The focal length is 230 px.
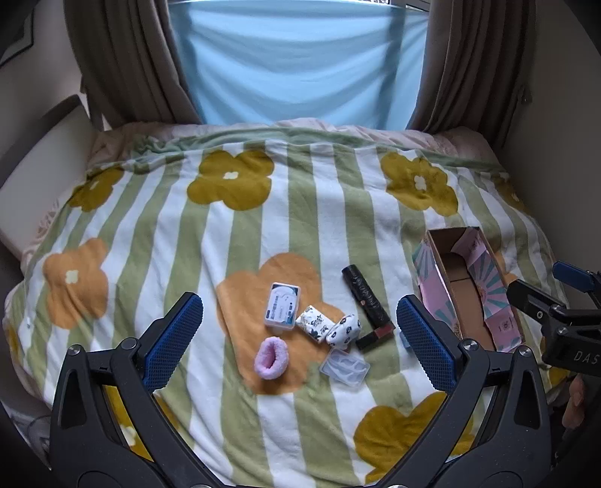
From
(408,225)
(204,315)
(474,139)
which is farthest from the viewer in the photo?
(474,139)

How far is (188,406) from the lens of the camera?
12.84 inches

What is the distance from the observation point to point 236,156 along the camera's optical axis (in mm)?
681

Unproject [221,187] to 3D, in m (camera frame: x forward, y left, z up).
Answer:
(0.610, 0.218, 0.140)

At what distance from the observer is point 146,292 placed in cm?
45.0

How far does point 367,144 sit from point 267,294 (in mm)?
579

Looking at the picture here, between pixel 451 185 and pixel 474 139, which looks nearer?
pixel 451 185

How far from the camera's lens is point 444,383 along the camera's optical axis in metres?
0.07

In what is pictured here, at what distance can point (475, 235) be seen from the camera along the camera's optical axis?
44.8 cm

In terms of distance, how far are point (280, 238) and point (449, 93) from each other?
0.92m

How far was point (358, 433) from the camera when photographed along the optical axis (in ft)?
0.99

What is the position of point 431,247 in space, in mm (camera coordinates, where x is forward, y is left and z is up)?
(416, -266, -18)

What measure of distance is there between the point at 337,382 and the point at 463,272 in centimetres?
42.5

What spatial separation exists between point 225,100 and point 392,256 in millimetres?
871

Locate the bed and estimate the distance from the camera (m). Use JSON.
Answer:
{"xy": [301, 210], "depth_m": 0.581}

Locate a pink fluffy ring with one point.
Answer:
[271,357]

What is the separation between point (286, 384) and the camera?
0.38 metres

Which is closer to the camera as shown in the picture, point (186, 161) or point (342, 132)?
point (186, 161)

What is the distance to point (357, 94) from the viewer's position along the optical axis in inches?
34.41
